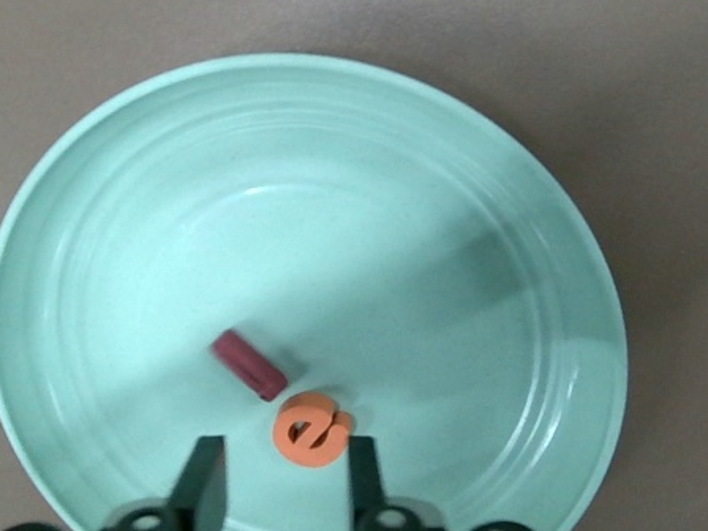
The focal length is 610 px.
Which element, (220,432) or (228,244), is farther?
(220,432)

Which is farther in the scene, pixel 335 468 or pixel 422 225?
pixel 335 468

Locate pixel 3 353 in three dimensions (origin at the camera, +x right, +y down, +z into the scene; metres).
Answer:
(-0.113, 0.028, 0.192)

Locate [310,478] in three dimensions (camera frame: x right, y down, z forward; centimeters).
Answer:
(-1.6, 7.5, 22.0)

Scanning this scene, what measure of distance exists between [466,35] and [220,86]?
7.1cm

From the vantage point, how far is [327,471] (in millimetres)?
219

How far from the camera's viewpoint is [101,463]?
0.702 feet

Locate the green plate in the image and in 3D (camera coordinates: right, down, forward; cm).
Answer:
[114,215], at (-7.7, -1.6, 19.2)

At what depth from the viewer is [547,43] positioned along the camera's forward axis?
0.565 feet

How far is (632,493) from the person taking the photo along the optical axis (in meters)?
0.22

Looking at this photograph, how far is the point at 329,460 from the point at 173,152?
0.12 m

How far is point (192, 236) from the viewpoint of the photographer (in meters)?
0.19

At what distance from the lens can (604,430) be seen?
0.18 m

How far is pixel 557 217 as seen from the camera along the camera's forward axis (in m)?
0.17

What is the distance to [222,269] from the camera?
19.8cm

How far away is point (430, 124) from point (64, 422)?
15.8 cm

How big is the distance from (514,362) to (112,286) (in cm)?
13.3

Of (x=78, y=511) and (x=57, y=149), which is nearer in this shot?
(x=57, y=149)
